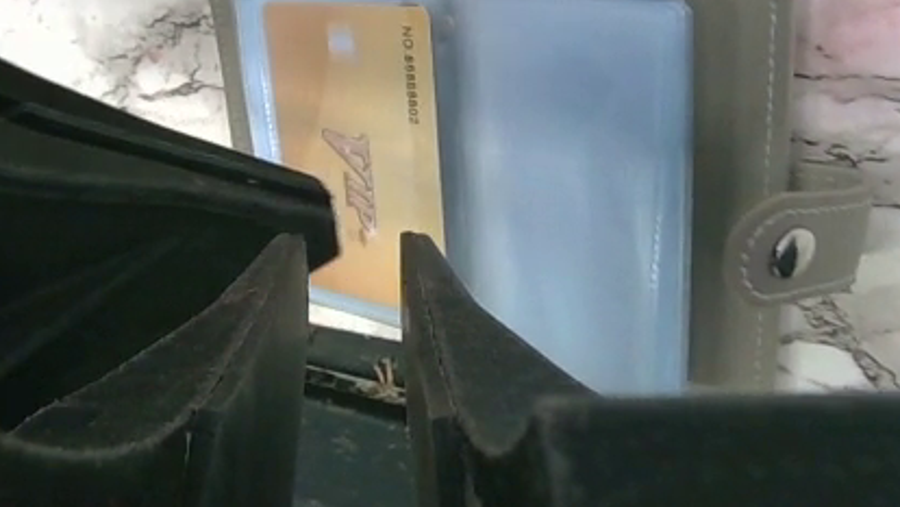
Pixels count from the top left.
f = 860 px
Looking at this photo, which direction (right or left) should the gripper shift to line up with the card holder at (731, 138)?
right
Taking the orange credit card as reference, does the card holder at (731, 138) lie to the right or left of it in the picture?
right
